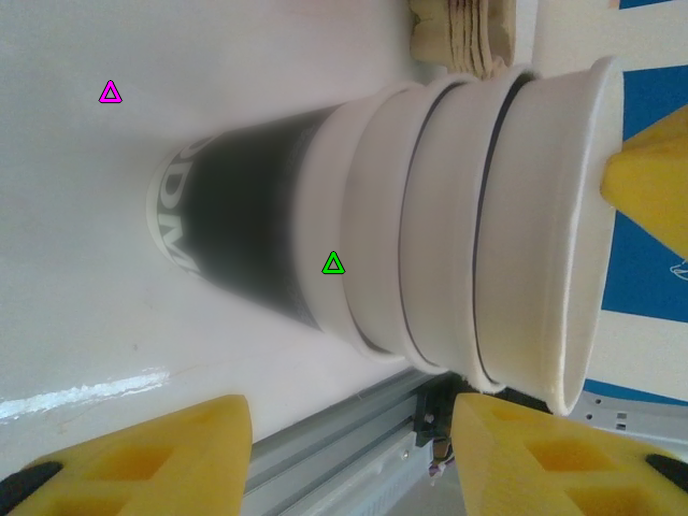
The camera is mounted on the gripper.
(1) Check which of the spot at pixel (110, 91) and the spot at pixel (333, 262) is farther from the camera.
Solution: The spot at pixel (110, 91).
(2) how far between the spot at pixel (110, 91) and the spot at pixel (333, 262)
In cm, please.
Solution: About 12.4cm.
